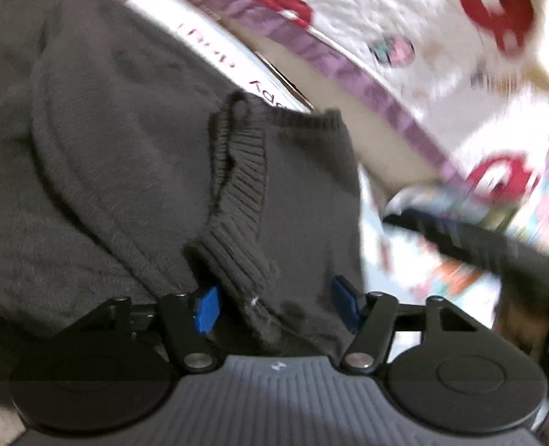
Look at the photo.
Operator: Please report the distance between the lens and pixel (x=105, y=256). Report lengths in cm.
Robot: 13.8 cm.
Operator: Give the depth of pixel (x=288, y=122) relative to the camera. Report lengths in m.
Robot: 0.245 m.
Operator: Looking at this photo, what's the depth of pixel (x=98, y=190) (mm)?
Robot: 141 mm.
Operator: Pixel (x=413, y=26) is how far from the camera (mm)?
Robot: 316 mm.
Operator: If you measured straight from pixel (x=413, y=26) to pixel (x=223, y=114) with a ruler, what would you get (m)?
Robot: 0.354 m.
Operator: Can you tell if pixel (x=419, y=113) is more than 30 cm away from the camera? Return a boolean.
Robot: True
